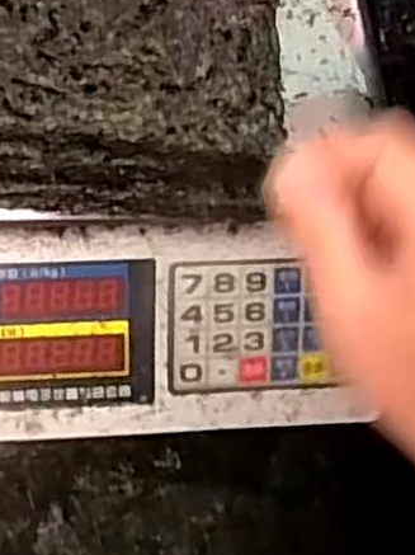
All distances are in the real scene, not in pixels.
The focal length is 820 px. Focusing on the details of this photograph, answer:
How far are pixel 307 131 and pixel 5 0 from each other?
0.173 metres

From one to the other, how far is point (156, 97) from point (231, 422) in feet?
0.692

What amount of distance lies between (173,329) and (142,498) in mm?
182

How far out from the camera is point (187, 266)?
435 mm

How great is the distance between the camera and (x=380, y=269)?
278 millimetres

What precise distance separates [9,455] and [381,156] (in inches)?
14.82

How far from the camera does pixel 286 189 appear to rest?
0.281m

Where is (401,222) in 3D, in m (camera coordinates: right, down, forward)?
(0.062, -0.018, 0.274)

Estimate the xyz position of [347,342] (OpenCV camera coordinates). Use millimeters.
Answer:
(46, 21, 287)

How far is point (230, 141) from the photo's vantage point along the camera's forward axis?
1.084ft

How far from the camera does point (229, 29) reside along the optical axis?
1.135ft

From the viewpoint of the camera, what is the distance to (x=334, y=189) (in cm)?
27.7

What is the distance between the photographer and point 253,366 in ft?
1.502

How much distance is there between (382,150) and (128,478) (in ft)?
1.214

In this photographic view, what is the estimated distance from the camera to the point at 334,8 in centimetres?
45.4

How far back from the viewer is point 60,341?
1.432 feet

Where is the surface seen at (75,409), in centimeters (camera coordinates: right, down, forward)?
(-7.2, 7.1, 44.8)

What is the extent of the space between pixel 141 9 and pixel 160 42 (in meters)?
0.019
